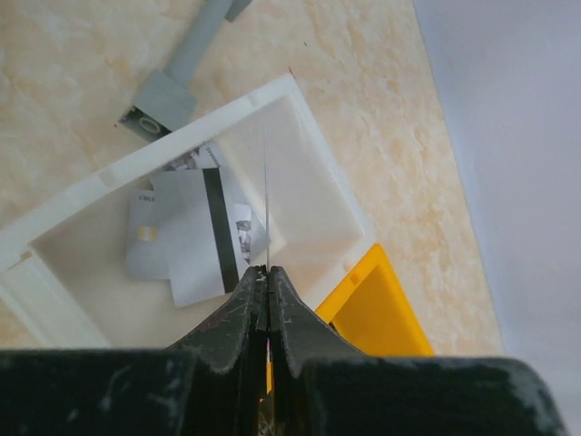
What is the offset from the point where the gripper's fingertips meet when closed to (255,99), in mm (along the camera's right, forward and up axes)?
(-10, 63, 85)

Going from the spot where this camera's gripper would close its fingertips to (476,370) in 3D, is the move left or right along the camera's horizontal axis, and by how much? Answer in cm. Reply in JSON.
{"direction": "right", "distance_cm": 2.5}

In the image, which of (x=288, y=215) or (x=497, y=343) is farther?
(x=497, y=343)

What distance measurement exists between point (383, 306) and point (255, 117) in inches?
6.08

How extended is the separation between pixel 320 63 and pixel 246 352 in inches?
13.26

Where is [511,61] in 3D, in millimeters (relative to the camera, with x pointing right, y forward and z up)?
(246, 443, 174)

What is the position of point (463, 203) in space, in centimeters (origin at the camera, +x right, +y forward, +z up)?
(21.6, 49.8, 1.9)

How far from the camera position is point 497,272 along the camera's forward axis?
1.705 feet

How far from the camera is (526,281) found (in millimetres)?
499

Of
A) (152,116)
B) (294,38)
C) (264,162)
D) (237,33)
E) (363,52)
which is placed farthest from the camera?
(363,52)

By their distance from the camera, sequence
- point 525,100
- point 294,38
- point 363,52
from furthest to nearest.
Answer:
1. point 525,100
2. point 363,52
3. point 294,38

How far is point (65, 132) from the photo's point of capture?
221mm

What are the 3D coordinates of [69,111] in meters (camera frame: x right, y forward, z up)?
(-0.129, 0.224, 0.062)

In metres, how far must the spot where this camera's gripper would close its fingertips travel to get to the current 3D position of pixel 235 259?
0.126

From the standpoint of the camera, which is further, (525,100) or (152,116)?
(525,100)

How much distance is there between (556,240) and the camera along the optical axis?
461 mm

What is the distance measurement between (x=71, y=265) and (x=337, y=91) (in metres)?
0.274

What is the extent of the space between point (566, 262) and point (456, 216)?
5.19 inches

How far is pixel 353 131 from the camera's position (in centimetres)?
38.1

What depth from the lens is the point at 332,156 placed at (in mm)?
242

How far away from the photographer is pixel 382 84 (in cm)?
42.2

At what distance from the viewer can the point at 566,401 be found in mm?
507

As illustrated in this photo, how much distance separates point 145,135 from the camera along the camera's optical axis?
0.244 meters

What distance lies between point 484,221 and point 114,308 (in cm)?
45.9

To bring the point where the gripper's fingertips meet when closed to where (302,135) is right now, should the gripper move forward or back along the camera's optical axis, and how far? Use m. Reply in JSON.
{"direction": "forward", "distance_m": 0.088}

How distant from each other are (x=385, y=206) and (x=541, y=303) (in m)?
0.264

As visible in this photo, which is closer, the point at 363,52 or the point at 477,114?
the point at 363,52
